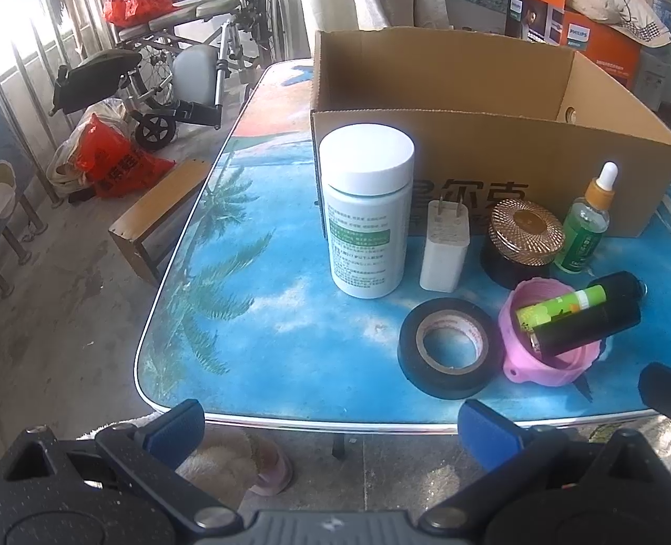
Operator: Say the depth of the wheelchair @ (179, 59).
Robot: roughly 100.5 centimeters
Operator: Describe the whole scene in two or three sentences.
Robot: A table with a blue beach and palm tree design holds an open cardboard box, a white bottle, a white plug adapter, a jar with a gold lid, a dropper bottle, a roll of black tape and a pink holder with small items in it. Behind it on the left are what looks like a wheelchair, red plastic bags and a low wooden bench on a grey floor. More boxes are piled up at the back right.
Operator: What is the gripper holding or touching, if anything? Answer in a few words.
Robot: Nothing
Operator: How far apart are the open cardboard box @ (485, 162) and the gold-lidded jar @ (526, 240) in real space, point to point?
Robot: roughly 6.2 centimeters
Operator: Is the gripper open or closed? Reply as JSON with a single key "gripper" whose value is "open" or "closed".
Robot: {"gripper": "open"}
Operator: how far is the wheelchair @ (179, 59) from the wooden bench @ (154, 215) in real life
Robot: roughly 54.3 centimeters
